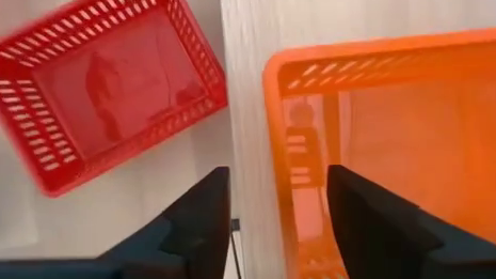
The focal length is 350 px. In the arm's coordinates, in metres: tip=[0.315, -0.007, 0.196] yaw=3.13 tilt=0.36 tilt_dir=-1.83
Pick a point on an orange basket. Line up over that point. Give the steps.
Orange basket: pixel (431, 120)
Spot straight below the gripper: (257, 164)
Offset right in the picture ≈ 0.095 m
Offset up in the picture ≈ 0.022 m
Picture right, in the arm's axes = (cos(yaw), sin(yaw)) = (cos(3.13), sin(3.13)) = (-1.000, 0.012)
Picture up, in the arm's axes = (-sin(yaw), cos(yaw)) = (-0.012, -1.000)
Move = offset right × picture right + offset up × picture up = 0.095 × (-1.000, 0.012) + 0.022 × (-0.012, -1.000) = (-0.095, -0.021) m
Target = tip + move = (0.315, -0.007) + (-0.095, -0.021) = (0.220, -0.028) m
Distance to move = √((-0.095)² + (-0.021)²) = 0.097 m
Lined up to begin with (within 0.02 m)? 0.097 ≥ 0.02, so no
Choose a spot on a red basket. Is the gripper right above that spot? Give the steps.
Red basket: pixel (101, 79)
Spot straight below the gripper: (257, 164)
Offset right in the picture ≈ -0.118 m
Offset up in the picture ≈ 0.057 m
Picture right, in the arm's axes = (cos(yaw), sin(yaw)) = (cos(3.13), sin(3.13)) = (-1.000, 0.012)
Picture up, in the arm's axes = (-sin(yaw), cos(yaw)) = (-0.012, -1.000)
Move = offset right × picture right + offset up × picture up = -0.118 × (-1.000, 0.012) + 0.057 × (-0.012, -1.000) = (0.117, -0.058) m
Target = tip + move = (0.315, -0.007) + (0.117, -0.058) = (0.432, -0.065) m
Distance to move = √(0.117² + (-0.058)²) = 0.131 m
Lined up (within 0.02 m)? 0.131 ≥ 0.02, so no
